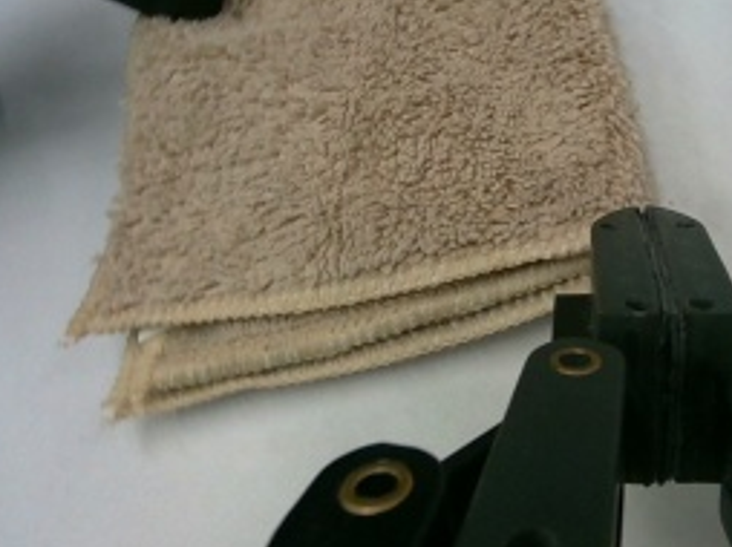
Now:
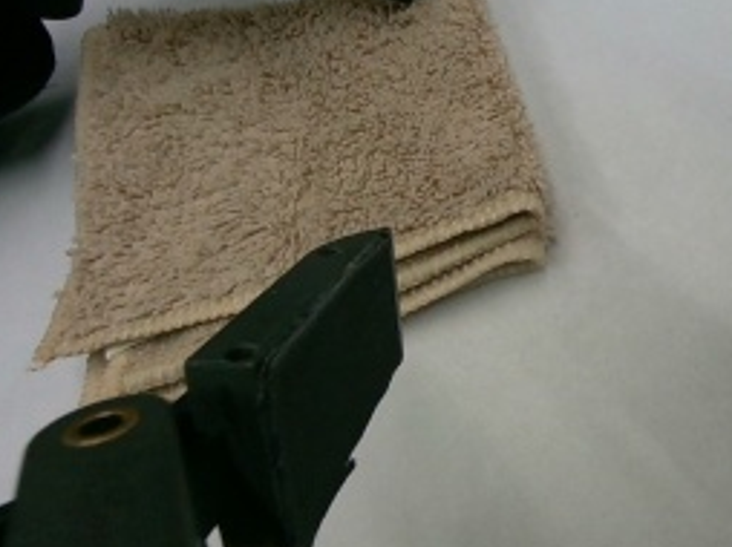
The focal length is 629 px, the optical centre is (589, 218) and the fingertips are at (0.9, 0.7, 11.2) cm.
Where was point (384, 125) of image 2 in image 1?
[453, 99]
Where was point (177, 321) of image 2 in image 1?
[209, 312]
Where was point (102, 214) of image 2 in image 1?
[142, 172]
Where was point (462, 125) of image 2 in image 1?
[546, 110]
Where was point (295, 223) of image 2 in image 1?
[339, 214]
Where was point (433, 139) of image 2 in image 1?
[510, 125]
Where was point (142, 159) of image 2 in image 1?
[180, 110]
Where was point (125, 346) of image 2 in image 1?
[157, 332]
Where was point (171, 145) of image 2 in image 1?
[207, 95]
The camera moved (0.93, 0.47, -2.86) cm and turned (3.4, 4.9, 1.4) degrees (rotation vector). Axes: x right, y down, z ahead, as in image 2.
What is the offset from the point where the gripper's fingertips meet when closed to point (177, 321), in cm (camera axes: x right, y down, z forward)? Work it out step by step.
Match in image 1: (209, 312)
Lens distortion: small
With the camera's turn undone = (209, 312) rotated by (-3.4, -4.9, -1.4) degrees = (129, 368)
Shift in x = 129 - 177 = -48 px
Pixels from centre = 129 - 589 = -460 px
Depth = (focal length * move right - pixels from centre * move ahead) / shift = (629 * 0.93 - (-460) * (-2.86)) / (-48) = (584.97 - 1315.6) / (-48) = -730.63 / (-48) = 15.2 cm
Right of the camera = (x - centre x) * depth / focal length = (177 - 589) * 15.2 / 629 = -10.0 cm
Down from the camera = (y - centre y) * depth / focal length = (321 - 218) * 15.2 / 629 = 2.5 cm
From the fingertips = (right, down, depth) - fingertips = (-10.0, 2.5, 15.2) - (0.9, 0.7, 11.2) = (-10.9, 1.8, 4.0) cm
If I closed now, would that point be between the fingertips? no
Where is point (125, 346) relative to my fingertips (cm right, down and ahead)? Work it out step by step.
Match in image 1: (157, 332)
Lens distortion: small
With the camera's turn undone = (157, 332) rotated by (-3.4, -4.9, -1.4) degrees = (70, 392)
Shift in x = 70 - 125 = -55 px
Pixels from centre = 70 - 589 = -519 px
Depth = (focal length * move right - pixels from centre * move ahead) / shift = (629 * 0.93 - (-519) * (-2.86)) / (-55) = (584.97 - 1484.34) / (-55) = -899.37 / (-55) = 16.4 cm
Right of the camera ≈ -12.3 cm
Down from the camera ≈ 3.4 cm
From the fingertips = (right, down, depth) - fingertips = (-12.3, 3.4, 16.4) - (0.9, 0.7, 11.2) = (-13.2, 2.7, 5.2) cm
If I closed now, would that point be between the fingertips? no
